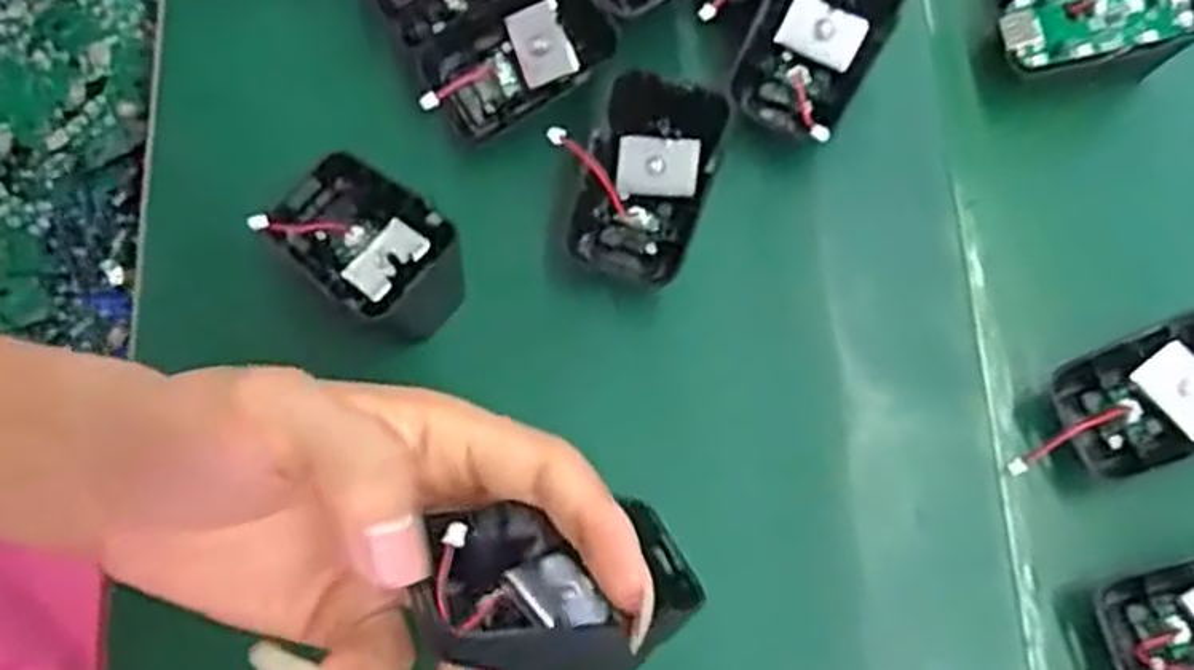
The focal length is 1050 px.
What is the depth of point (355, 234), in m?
0.337
